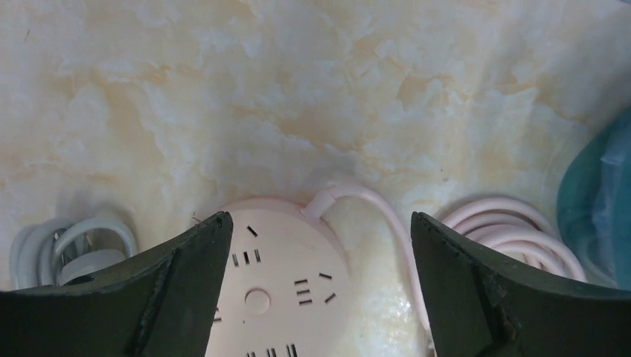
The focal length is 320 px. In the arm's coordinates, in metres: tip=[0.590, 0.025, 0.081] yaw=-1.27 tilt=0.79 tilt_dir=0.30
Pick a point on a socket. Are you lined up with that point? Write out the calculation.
Socket: at (281, 312)
Going straight down, the gripper lands at: (320, 207)
Gap right in the picture ≈ -0.022 m
Gap up in the picture ≈ -0.058 m
Picture right, in the arm's axes = (cos(yaw), sin(yaw)) = (cos(-1.27), sin(-1.27)) = (0.296, -0.955)
Picture up, in the arm's axes = (-sin(yaw), cos(yaw)) = (0.955, 0.296)
Move = gap right × picture right + gap up × picture up = -0.022 × (0.296, -0.955) + (-0.058) × (0.955, 0.296) = (-0.062, 0.004) m
New position = tip + move = (0.590, 0.025) + (-0.062, 0.004) = (0.528, 0.029) m
Length of the move = √((-0.062)² + 0.004²) = 0.062 m
Lined up (within 0.02 m)? 0.062 ≥ 0.02, so no
